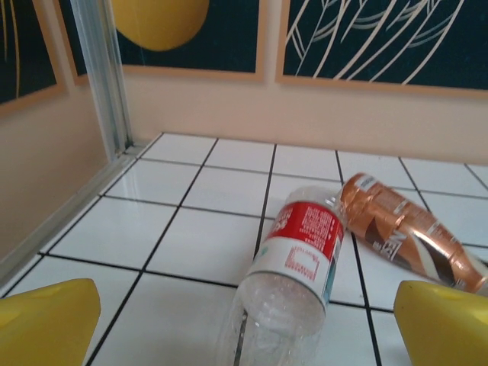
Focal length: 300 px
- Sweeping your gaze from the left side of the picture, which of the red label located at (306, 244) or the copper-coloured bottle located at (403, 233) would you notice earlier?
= the red label
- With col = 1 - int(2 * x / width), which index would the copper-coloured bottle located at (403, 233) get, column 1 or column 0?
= column 0
